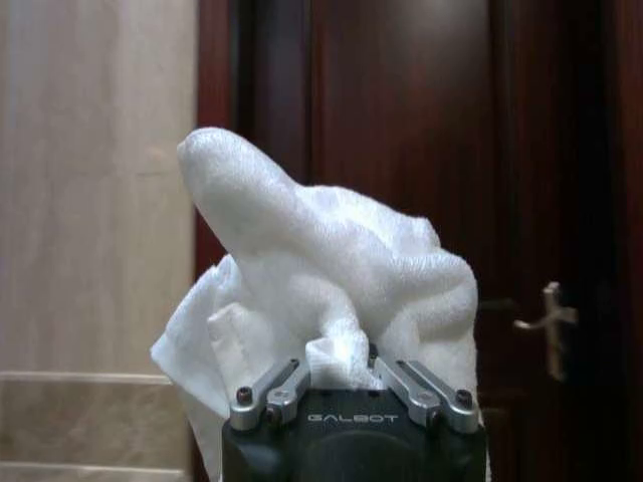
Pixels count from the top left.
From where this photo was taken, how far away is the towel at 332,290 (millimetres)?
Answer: 199 mm
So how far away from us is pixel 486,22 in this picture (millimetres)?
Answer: 699 mm
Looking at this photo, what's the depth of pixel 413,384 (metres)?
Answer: 0.147 m
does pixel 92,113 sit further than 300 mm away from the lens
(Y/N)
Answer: Y
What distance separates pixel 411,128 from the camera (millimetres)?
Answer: 700 mm
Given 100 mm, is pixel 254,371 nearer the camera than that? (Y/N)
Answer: N
